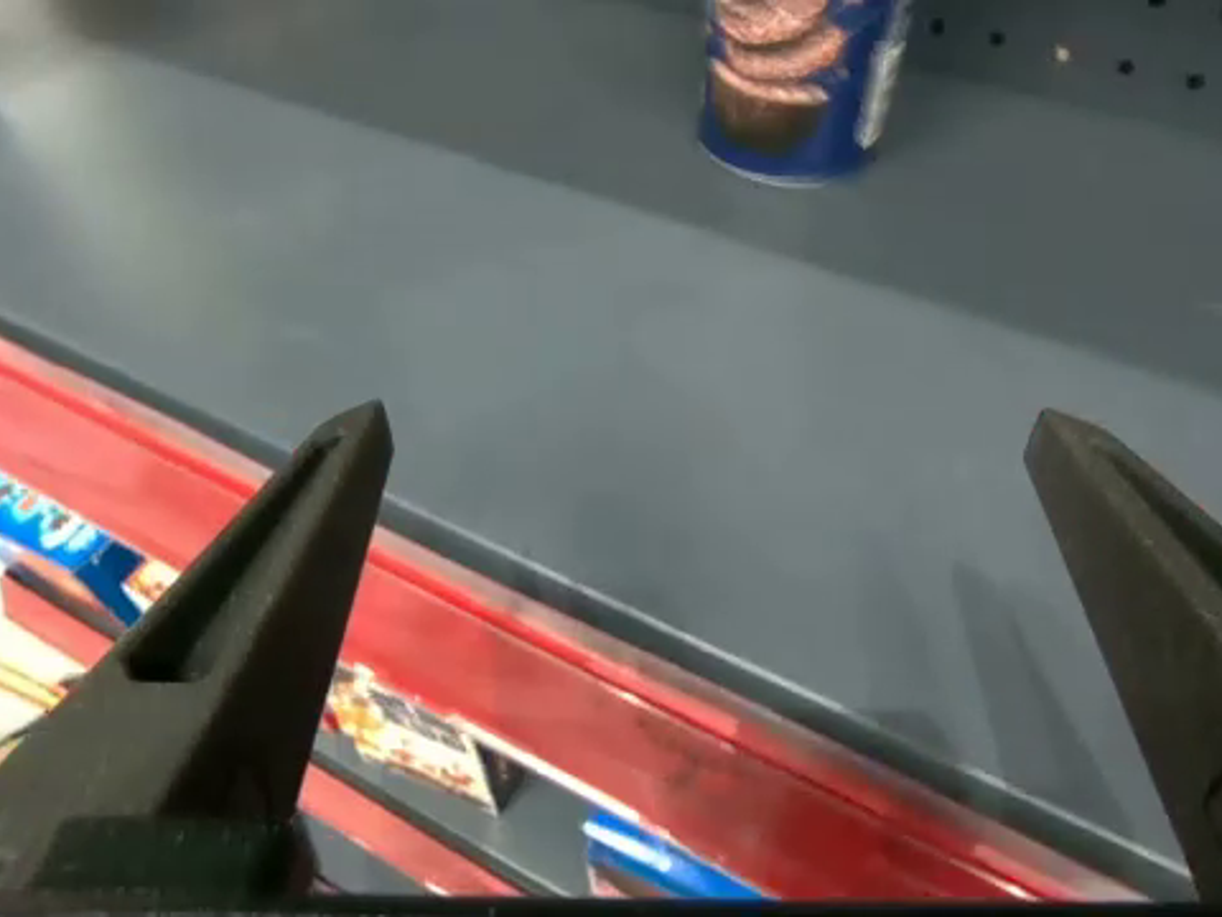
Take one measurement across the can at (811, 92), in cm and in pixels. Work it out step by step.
Actual span ~ 6.2 cm
Opposite edges: (706, 92), (889, 92)
Apparent span = 889 - 706 = 183 px
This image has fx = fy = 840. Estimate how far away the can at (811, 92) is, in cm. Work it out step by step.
Depth = focal length * actual span / apparent span = 840 * 6.2 / 183 = 28.5 cm
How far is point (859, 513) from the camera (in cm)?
22.0
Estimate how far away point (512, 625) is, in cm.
18.6
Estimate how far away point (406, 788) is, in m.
0.52
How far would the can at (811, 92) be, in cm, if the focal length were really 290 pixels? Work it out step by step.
Depth = focal length * actual span / apparent span = 290 * 6.2 / 183 = 9.8 cm
